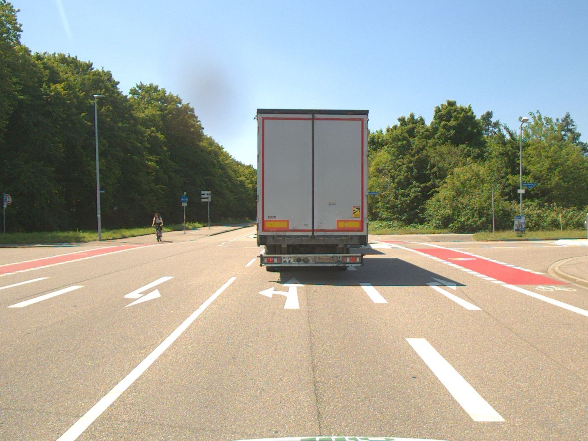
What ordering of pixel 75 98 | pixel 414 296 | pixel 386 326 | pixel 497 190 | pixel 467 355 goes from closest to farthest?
pixel 467 355 < pixel 386 326 < pixel 414 296 < pixel 497 190 < pixel 75 98

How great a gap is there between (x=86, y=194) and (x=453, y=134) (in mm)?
35246

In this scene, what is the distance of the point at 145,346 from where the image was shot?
22.7 feet

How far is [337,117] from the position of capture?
518 inches

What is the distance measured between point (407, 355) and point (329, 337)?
1.21 meters

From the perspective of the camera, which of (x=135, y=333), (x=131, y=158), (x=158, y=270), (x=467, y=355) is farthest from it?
(x=131, y=158)

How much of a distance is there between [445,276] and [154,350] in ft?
31.2

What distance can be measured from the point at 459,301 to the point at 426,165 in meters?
40.4

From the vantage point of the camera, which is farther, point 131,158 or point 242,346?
point 131,158

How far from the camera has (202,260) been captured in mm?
19717

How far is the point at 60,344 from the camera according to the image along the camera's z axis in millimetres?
7176

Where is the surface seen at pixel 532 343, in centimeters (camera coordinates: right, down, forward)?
(288, 142, 708)

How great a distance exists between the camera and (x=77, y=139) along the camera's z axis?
51.8 m

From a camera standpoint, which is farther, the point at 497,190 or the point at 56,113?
the point at 56,113

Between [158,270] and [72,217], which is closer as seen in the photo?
[158,270]

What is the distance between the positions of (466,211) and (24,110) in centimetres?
3504

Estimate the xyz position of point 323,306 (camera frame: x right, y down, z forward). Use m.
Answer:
(0.49, 1.38, 10.02)

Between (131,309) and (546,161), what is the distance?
40.1 m

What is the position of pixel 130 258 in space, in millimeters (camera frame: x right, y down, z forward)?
(-5893, 1298, 21648)

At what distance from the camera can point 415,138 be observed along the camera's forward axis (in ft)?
174

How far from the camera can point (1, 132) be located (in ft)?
163

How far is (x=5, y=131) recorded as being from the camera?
50.2 meters

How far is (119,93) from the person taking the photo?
61.9 meters
